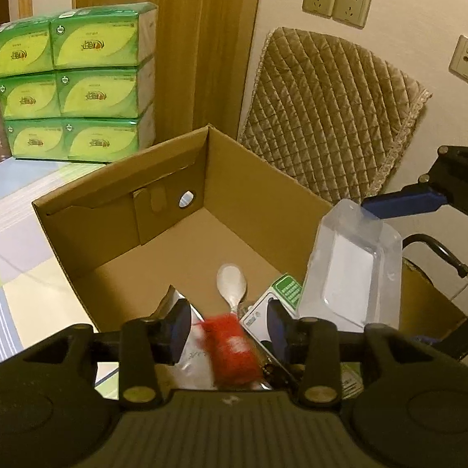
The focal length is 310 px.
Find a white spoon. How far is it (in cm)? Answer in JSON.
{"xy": [232, 283], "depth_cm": 32.4}
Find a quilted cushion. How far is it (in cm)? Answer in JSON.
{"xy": [332, 112], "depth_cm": 62.0}
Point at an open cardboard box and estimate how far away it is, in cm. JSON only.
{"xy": [171, 183], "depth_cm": 33.5}
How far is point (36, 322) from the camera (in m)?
0.274
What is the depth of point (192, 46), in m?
0.611
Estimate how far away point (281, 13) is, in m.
0.623
